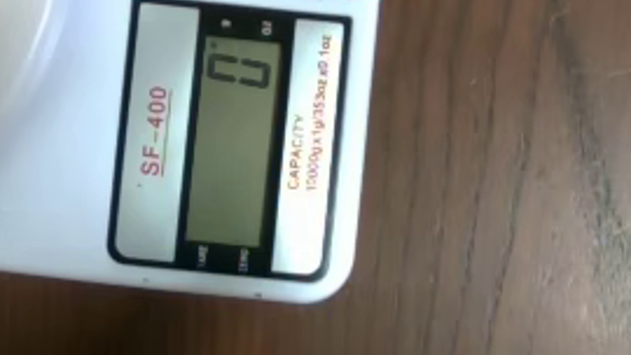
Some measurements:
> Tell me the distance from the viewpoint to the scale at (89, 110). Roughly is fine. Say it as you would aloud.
Nineteen centimetres
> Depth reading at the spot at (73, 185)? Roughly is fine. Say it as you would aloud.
Nineteen centimetres
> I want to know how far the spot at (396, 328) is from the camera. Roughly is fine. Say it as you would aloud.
Twenty-one centimetres
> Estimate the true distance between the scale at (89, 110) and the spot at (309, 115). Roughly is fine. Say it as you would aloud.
Six centimetres
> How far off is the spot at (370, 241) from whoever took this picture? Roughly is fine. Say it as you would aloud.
Twenty-one centimetres
